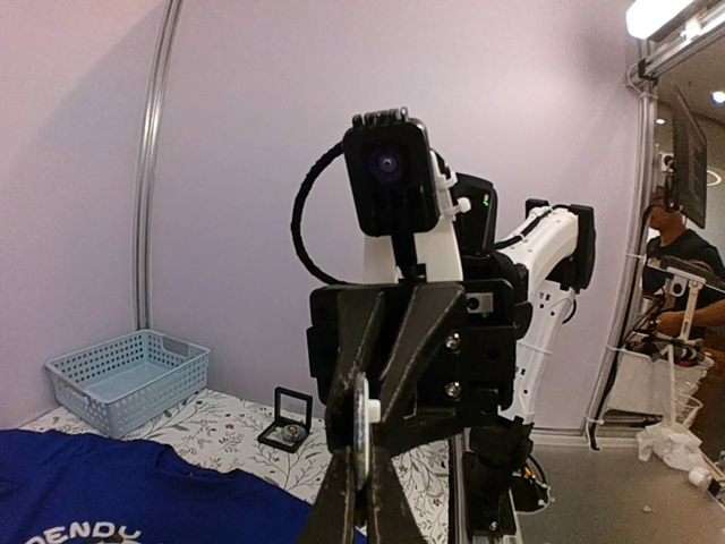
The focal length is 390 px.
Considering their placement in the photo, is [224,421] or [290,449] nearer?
[290,449]

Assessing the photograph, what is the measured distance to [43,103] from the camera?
1.552 ft

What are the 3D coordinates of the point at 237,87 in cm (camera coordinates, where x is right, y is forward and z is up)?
(-25.3, 72.0, 37.2)

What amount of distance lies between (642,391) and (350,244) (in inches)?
29.90

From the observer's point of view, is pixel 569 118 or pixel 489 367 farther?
pixel 569 118

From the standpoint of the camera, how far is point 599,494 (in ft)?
1.558

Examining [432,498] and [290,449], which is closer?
[432,498]

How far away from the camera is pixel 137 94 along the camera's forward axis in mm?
701

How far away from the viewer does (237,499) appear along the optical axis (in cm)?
44.0

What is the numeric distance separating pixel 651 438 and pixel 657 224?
0.425 metres

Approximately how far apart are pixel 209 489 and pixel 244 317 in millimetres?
388

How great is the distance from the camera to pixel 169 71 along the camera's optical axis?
0.746m

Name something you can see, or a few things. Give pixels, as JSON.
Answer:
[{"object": "light-blue basket", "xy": [126, 380]}]

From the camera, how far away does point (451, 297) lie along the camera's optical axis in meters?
0.152

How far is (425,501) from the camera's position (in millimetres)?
489

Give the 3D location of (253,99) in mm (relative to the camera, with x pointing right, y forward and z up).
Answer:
(-215, 716, 340)

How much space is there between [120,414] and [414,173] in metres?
0.610

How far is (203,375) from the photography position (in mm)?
742
